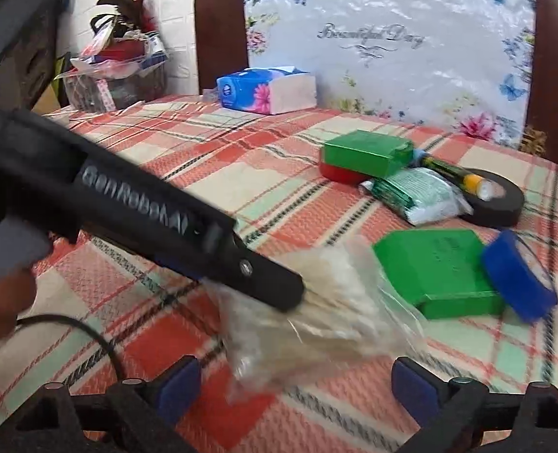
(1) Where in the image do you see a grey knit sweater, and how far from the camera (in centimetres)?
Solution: no grey knit sweater in this image
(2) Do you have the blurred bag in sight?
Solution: yes
